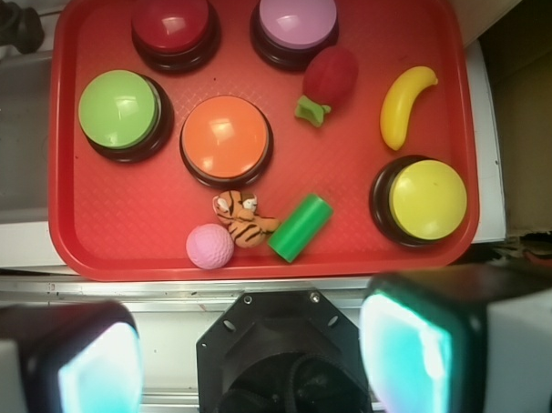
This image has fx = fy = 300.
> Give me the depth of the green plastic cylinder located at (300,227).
26 centimeters.
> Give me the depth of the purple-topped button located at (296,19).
27 centimeters.
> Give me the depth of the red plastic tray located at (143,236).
28 centimeters.
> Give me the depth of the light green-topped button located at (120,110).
25 centimeters.
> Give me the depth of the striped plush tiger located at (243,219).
26 centimeters.
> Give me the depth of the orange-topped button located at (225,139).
25 centimeters.
